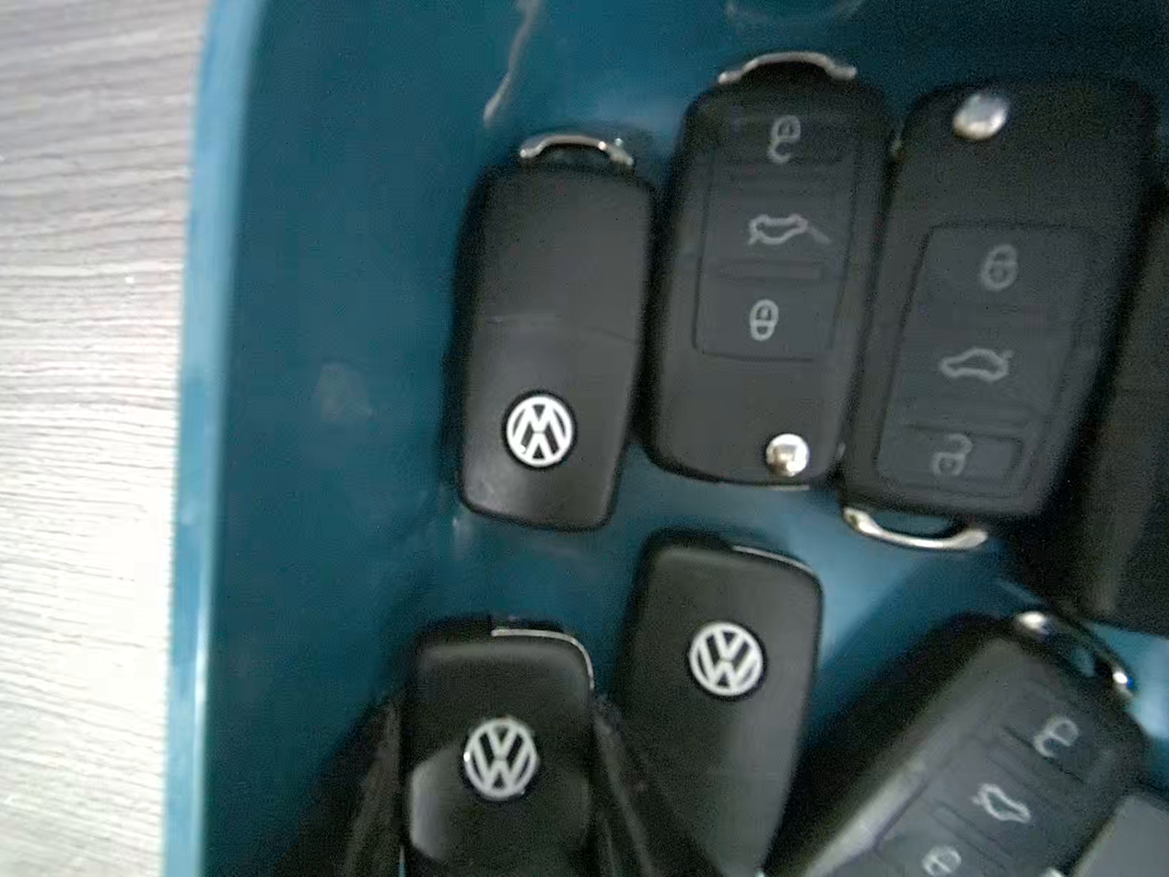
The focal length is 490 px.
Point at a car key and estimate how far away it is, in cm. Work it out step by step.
Location: (497, 685)
Opposite edges: (402, 751), (595, 751)
Size in the image = 595 - 402 = 193 px
True size ≈ 3.1 cm
Depth = focal length · true size / size in the image = 490 · 3.1 / 193 = 7.9 cm
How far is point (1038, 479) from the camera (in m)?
0.071
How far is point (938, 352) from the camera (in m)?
0.071
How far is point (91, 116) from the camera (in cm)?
12.5
